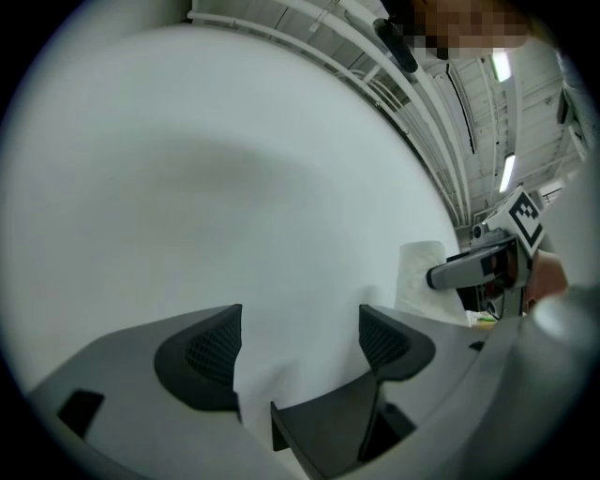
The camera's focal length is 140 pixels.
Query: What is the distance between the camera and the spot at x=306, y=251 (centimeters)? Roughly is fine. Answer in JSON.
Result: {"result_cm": 15}
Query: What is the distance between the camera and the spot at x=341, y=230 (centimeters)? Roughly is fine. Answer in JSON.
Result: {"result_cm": 19}
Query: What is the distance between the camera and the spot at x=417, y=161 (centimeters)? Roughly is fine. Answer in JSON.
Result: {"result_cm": 101}
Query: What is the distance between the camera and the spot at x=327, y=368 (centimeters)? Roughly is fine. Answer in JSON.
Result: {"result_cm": 13}
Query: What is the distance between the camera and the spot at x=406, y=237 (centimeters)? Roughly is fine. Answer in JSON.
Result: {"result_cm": 32}
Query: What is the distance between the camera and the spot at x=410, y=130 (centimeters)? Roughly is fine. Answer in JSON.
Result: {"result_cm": 95}
